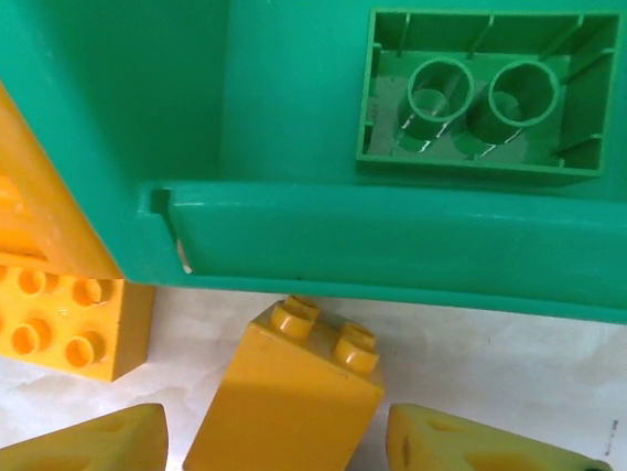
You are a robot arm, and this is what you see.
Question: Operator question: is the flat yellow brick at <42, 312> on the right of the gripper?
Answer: nope

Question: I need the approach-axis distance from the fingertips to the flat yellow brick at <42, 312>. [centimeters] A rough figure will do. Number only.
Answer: 3

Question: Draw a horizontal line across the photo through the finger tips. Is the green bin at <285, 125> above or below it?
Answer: above

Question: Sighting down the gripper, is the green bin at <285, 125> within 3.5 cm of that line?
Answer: nope

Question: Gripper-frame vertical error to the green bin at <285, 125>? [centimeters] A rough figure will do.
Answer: 5 up

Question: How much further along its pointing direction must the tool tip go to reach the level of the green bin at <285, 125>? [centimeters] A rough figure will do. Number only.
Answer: 5

